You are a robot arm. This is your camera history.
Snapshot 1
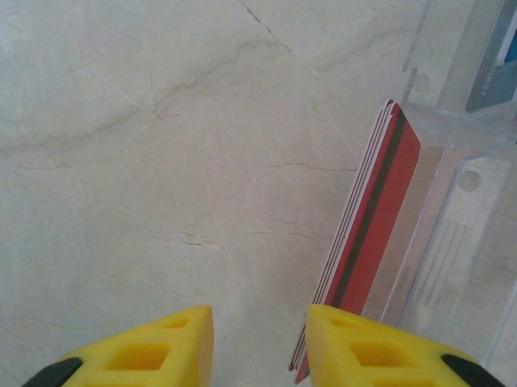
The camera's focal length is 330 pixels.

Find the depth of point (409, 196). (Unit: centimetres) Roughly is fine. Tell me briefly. Along the camera's viewing axis, point (409, 196) is 14 cm out.
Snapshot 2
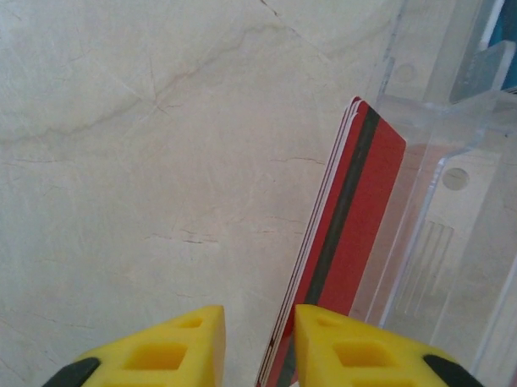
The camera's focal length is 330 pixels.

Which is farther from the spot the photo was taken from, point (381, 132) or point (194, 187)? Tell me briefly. Of the pair point (381, 132) and point (194, 187), the one farther out is point (194, 187).
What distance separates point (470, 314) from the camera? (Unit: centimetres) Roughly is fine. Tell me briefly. The range from the camera to point (470, 314) is 13 cm.
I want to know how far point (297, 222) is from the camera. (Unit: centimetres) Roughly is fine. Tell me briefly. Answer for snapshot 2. Point (297, 222) sits 14 cm from the camera.
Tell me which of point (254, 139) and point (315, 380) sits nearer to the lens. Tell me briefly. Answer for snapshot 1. Looking at point (254, 139) and point (315, 380), the camera sits closer to point (315, 380).
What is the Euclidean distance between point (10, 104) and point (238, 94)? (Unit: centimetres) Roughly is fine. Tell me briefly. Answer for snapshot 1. Taking depth into account, point (10, 104) and point (238, 94) are 15 cm apart.
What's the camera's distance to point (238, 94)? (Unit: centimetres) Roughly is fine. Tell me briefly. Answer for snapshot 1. The z-distance from the camera to point (238, 94) is 16 cm.
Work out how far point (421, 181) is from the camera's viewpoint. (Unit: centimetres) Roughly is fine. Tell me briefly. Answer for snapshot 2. The distance between the lens and point (421, 181) is 13 cm.
